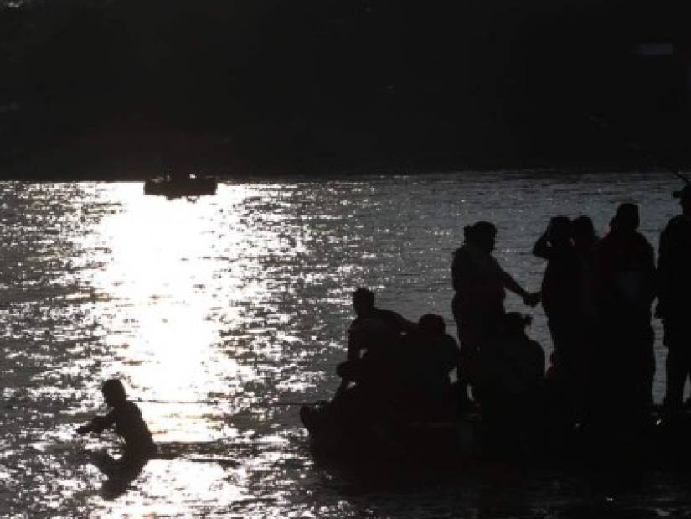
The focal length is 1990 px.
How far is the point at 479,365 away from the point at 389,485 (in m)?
1.25

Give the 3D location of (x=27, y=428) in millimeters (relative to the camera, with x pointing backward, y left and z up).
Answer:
(-20706, 3299, -1754)

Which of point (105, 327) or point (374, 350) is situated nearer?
point (374, 350)

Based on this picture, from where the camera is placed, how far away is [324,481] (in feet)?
55.1

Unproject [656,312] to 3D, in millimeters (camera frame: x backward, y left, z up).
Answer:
(-16697, -2610, -443)

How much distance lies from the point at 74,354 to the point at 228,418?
8.19 metres

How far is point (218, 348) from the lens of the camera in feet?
94.5

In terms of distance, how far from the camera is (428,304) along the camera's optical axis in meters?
36.0

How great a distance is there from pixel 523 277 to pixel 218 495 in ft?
87.3

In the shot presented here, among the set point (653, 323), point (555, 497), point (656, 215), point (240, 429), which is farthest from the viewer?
point (656, 215)

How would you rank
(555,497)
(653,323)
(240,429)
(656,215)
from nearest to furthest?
(555,497) → (240,429) → (653,323) → (656,215)

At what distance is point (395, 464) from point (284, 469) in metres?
1.18

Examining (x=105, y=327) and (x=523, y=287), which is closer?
(x=105, y=327)

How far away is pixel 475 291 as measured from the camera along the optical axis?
1678cm

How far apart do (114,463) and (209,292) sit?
24400 millimetres

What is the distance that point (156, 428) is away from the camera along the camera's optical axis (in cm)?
2009

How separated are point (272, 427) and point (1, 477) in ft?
11.0

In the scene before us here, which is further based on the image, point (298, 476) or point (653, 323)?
point (653, 323)

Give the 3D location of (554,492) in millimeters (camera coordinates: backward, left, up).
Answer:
(-15865, -1663, -1857)

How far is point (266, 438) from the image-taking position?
19.4 meters

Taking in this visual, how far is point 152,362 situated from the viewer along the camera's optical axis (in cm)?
2679

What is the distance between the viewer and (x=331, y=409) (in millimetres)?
17471

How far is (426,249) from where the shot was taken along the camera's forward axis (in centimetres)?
5447
